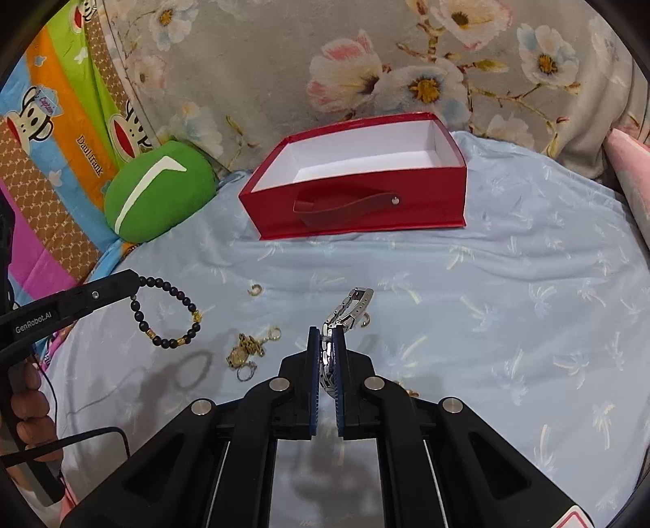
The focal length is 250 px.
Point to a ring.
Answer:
(241, 377)

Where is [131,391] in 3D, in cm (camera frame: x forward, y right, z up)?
(23.2, -26.1, -15.9)

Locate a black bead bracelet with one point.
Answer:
(168, 313)

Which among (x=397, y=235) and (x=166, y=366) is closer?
(x=166, y=366)

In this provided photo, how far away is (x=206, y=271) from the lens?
380 mm

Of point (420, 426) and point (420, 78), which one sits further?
point (420, 78)

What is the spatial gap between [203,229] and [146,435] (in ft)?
1.377

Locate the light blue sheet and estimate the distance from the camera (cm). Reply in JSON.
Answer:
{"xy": [508, 305], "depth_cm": 21.4}

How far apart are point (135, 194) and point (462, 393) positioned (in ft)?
2.595

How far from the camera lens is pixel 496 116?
1.248 feet

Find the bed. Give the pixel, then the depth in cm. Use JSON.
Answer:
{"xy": [357, 203], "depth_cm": 30.3}

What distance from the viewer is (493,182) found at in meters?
0.358

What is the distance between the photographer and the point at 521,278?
23.0 cm

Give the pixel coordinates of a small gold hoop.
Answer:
(254, 289)

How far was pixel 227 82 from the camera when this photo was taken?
440 millimetres

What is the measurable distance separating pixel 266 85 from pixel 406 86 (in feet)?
1.032

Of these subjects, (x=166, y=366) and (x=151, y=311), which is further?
(x=151, y=311)

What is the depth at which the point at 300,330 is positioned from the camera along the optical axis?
25.9cm

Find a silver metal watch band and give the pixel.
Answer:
(347, 311)

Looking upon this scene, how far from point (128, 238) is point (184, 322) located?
1.491 ft

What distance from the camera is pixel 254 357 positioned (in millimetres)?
246

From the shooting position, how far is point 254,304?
0.992 feet

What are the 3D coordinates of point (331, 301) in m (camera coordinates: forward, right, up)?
(0.279, 0.006, -0.032)
